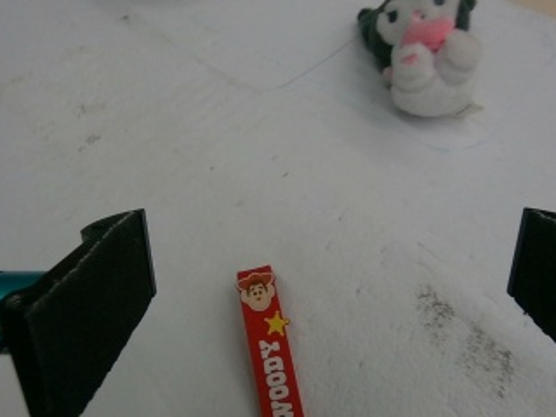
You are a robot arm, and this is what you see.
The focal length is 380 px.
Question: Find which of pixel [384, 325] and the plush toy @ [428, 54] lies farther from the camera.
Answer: The more distant is the plush toy @ [428, 54].

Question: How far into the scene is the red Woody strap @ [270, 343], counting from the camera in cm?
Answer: Somewhere near 15.8 centimetres.

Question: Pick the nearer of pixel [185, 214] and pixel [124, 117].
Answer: Pixel [185, 214] is the nearer one.

